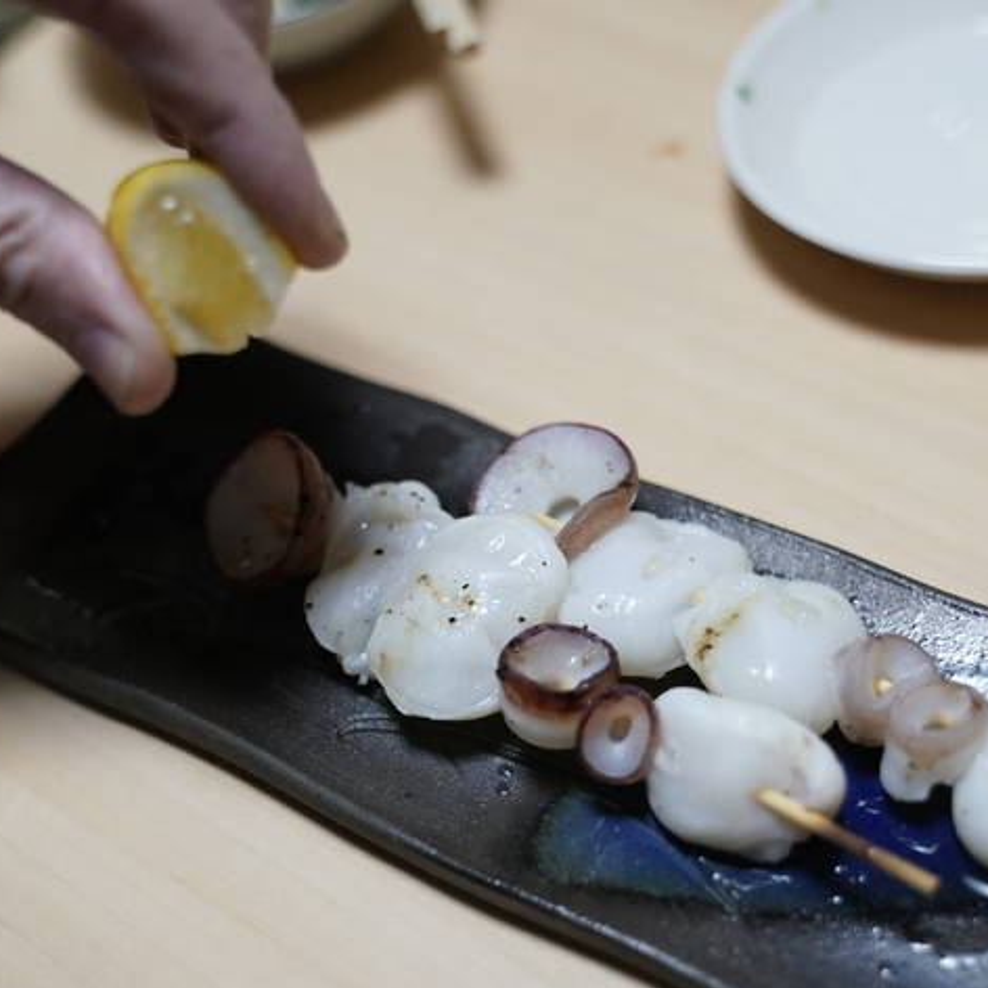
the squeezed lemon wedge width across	2 cm
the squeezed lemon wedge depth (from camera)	33 cm
